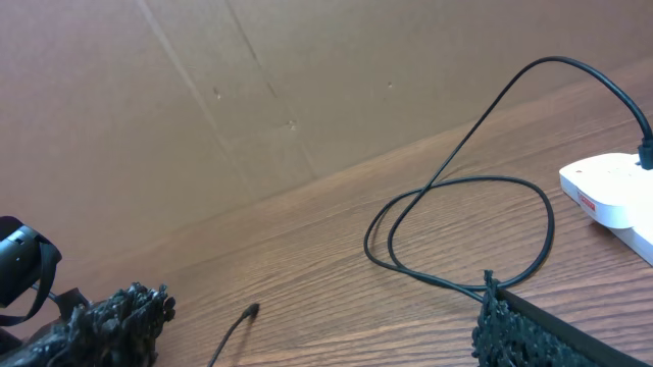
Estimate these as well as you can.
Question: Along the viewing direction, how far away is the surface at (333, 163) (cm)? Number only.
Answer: 64.5

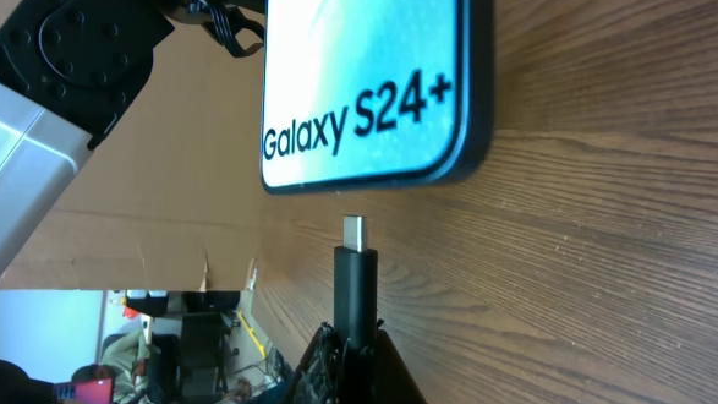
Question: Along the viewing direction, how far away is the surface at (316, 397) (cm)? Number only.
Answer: 6.2

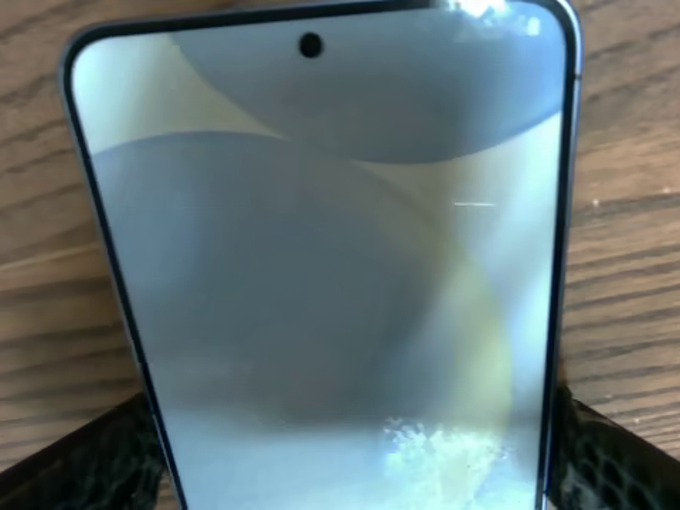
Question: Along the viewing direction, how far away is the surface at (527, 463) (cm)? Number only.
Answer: 8.8

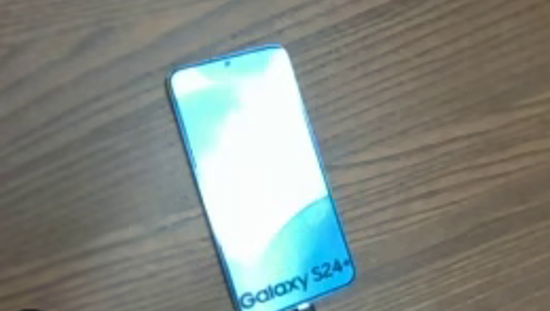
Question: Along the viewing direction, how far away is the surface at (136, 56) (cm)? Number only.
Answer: 43.1

